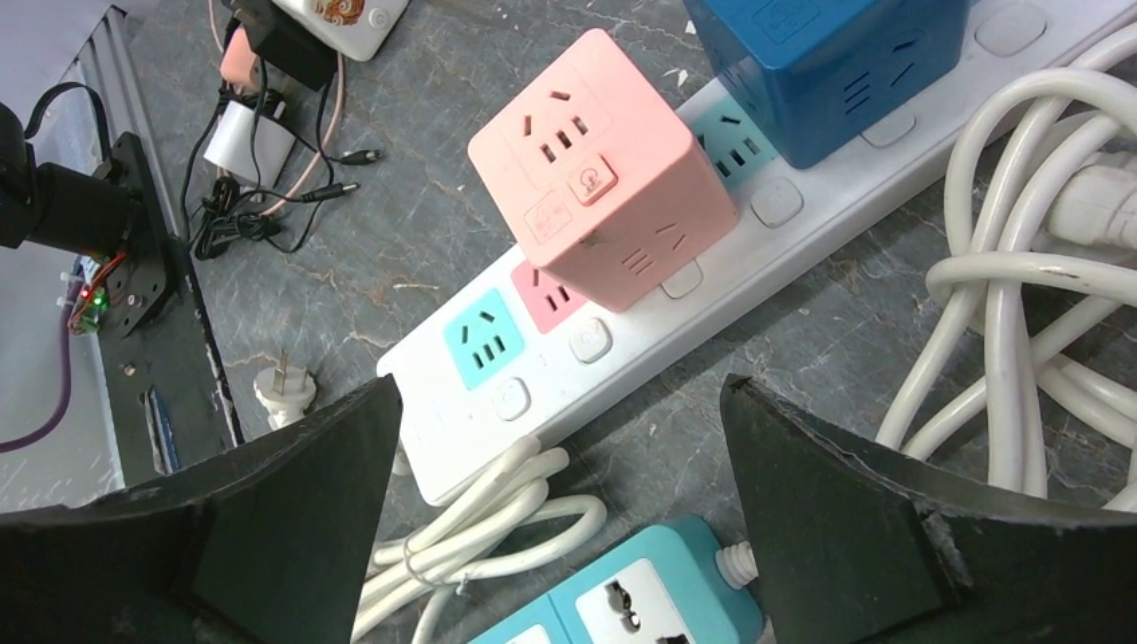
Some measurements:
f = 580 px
On a slide of this picture viewed from its printed side, which way from the blue plug block located at (822, 63) is the pink plug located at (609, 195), left or right?
[A] left
[B] right
[A] left
Does a tool sliding straight from the pink plug to the blue plug block located at (822, 63) move toward the image's right edge?
[A] yes
[B] no
[A] yes
If you pan a magnifier downward starting at the photo's top edge, which of the blue plug block located at (822, 63) or the pink plug does it pass over first?
[A] the blue plug block
[B] the pink plug
[A] the blue plug block
